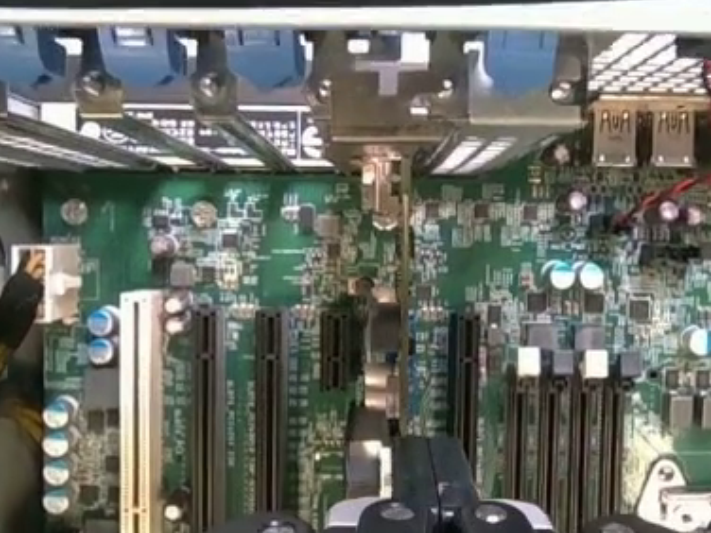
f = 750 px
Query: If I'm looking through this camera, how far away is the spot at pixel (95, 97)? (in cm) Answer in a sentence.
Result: Along the camera's viewing axis, the spot at pixel (95, 97) is 12.9 cm out.
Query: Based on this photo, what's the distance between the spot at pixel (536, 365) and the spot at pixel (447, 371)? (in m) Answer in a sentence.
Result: The spot at pixel (447, 371) lies at a distance from the spot at pixel (536, 365) of about 0.031 m.
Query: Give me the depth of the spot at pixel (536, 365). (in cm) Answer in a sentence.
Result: Along the camera's viewing axis, the spot at pixel (536, 365) is 22.3 cm out.
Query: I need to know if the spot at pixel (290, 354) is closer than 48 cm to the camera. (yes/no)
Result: Yes.
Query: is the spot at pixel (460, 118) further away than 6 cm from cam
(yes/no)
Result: Yes.
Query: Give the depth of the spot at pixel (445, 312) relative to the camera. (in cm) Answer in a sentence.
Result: The spot at pixel (445, 312) sits 24.0 cm from the camera.
